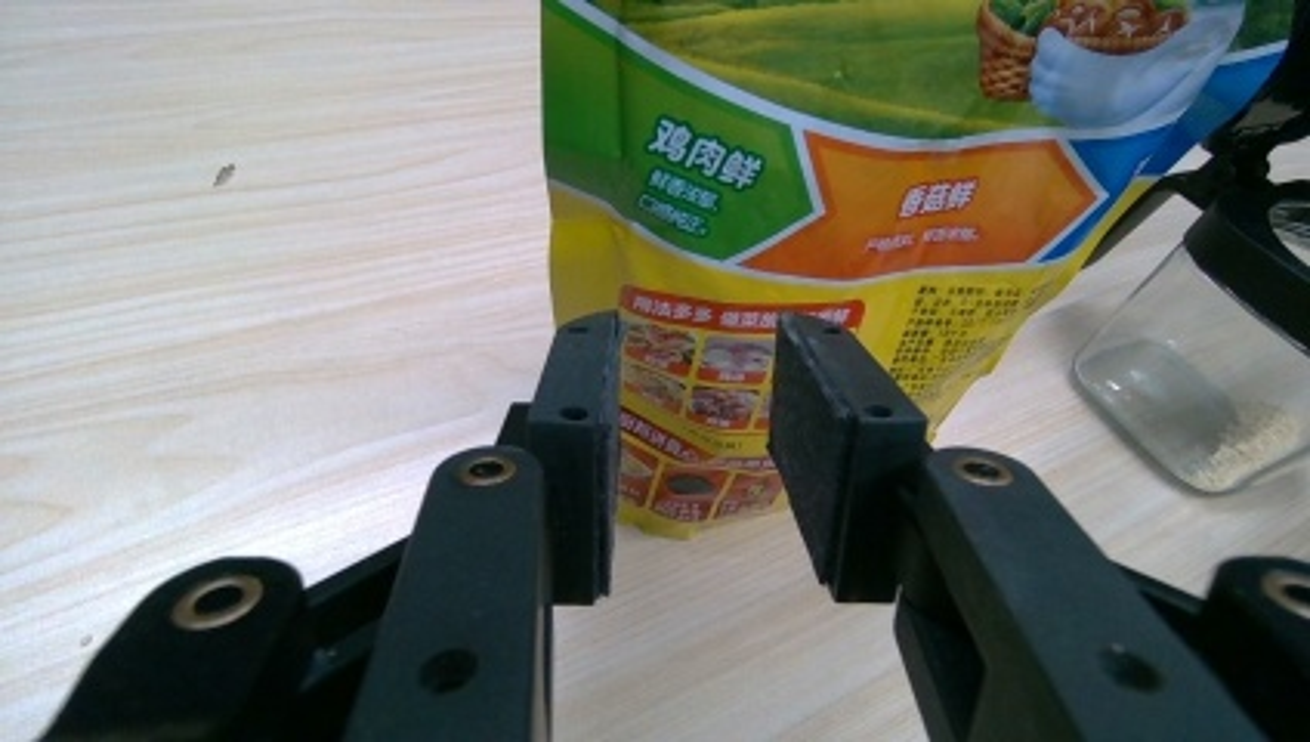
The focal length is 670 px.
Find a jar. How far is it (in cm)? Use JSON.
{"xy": [1194, 366], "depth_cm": 23.1}
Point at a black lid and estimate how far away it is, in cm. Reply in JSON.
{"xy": [1240, 251], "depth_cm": 20.5}
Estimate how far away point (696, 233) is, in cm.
11.9
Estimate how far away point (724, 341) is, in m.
0.137
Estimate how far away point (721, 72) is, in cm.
10.2
